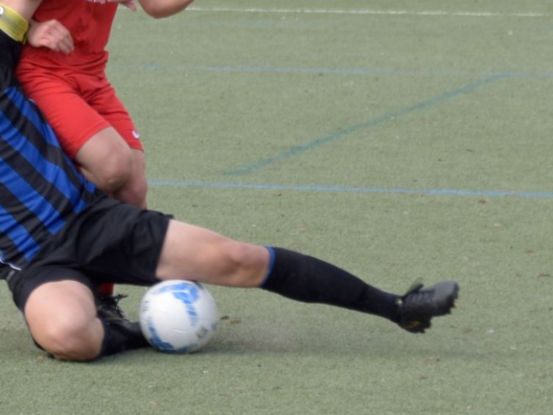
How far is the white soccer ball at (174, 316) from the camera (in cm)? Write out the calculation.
Edges: (138, 316), (218, 316)
Physical size ≈ 23.2 cm
Size in the image = 218 − 138 = 80 px
Focal length ≈ 3220 px
Depth = focal length × physical size ÷ size in the image = 3220 × 23.2 ÷ 80 = 933.8 cm
